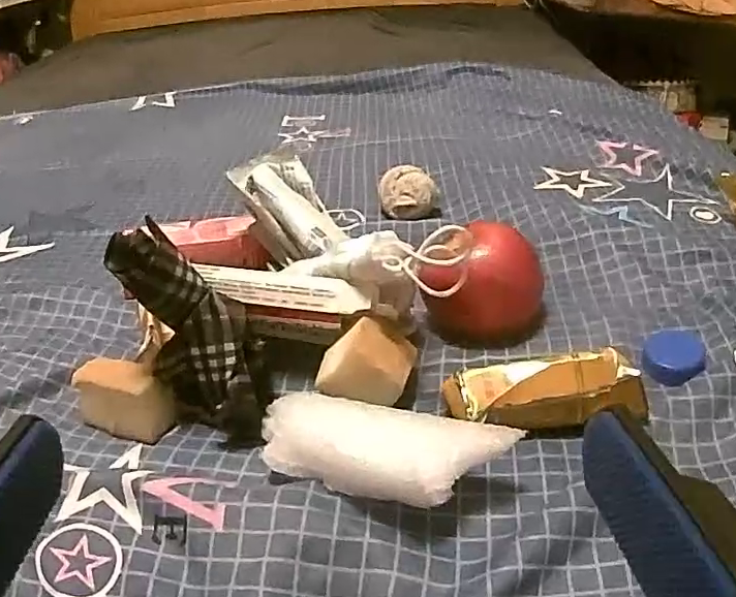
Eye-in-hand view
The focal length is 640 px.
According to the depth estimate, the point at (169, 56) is 1.406 m from the camera.
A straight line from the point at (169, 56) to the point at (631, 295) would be 1.328 m long.
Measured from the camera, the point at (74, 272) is 0.490 m away.
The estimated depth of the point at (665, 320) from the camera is 0.386 m.
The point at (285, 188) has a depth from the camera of 0.444 m.
